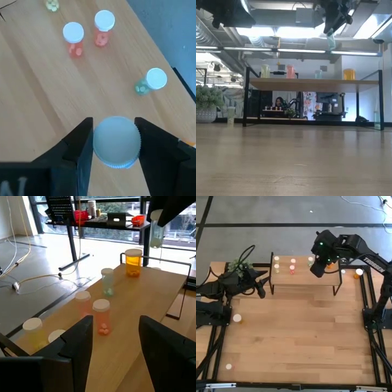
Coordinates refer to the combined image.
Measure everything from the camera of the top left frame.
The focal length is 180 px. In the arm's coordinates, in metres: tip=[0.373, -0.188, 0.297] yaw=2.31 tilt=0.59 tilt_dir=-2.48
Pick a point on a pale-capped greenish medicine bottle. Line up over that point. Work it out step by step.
Pale-capped greenish medicine bottle: pixel (117, 142)
Where the gripper would land: (109, 127)
Gap right in the image ≈ 0.001 m
Gap up in the image ≈ -0.009 m
Image right, in the arm's axes = (cos(yaw), sin(yaw)) = (cos(2.31), sin(2.31)) = (-0.674, 0.739)
Image up, in the arm's axes = (-sin(yaw), cos(yaw)) = (-0.739, -0.674)
Move = gap right × image right + gap up × image up = 0.001 × (-0.674, 0.739) + (-0.009) × (-0.739, -0.674) = (0.006, 0.007) m
Goal = tip + move = (0.373, -0.188) + (0.006, 0.007) = (0.379, -0.181) m
Distance to move = √(0.006² + 0.007²) = 0.009 m
Already lined up (within 0.02 m)? 0.009 < 0.02, so yes
